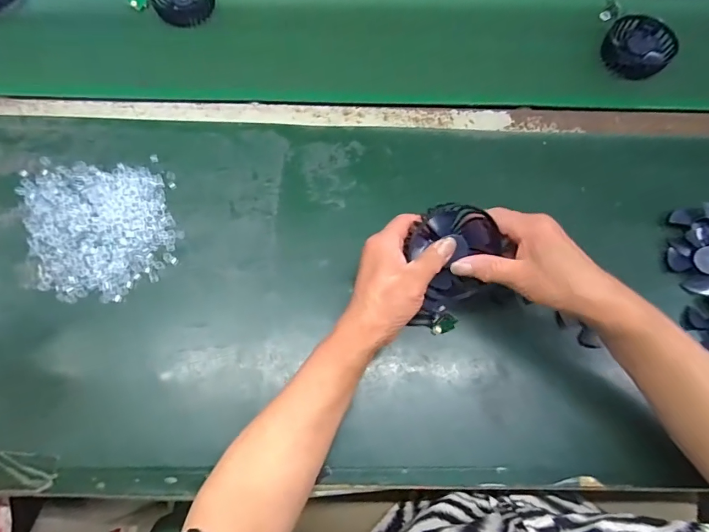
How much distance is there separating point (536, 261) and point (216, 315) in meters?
0.315

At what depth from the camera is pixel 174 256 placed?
0.454 m

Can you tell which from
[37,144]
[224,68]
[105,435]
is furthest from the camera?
[224,68]

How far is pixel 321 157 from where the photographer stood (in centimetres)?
50.8

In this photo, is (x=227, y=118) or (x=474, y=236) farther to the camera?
(x=227, y=118)

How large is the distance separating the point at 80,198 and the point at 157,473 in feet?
1.013

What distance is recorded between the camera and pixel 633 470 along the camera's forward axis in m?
0.412

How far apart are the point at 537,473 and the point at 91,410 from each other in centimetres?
43.1

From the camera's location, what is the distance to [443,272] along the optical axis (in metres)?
0.392

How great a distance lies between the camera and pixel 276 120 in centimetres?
52.7

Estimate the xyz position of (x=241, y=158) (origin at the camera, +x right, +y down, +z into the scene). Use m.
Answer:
(-0.139, -0.132, 0.504)

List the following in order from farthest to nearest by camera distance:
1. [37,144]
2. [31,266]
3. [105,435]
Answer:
[37,144], [31,266], [105,435]

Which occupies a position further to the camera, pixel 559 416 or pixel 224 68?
pixel 224 68

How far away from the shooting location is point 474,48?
2.959 feet

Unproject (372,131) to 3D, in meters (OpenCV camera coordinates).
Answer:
(0.021, -0.169, 0.522)

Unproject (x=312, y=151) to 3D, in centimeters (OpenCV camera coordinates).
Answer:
(-5.3, -14.1, 51.1)

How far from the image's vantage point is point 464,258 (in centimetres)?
38.2

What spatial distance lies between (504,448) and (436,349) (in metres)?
0.111

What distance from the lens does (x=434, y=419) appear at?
417mm

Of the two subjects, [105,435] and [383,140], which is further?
[383,140]

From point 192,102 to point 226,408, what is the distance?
38.6 centimetres

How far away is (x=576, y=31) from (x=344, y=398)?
736 millimetres

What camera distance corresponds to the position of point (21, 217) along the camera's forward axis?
1.507 ft
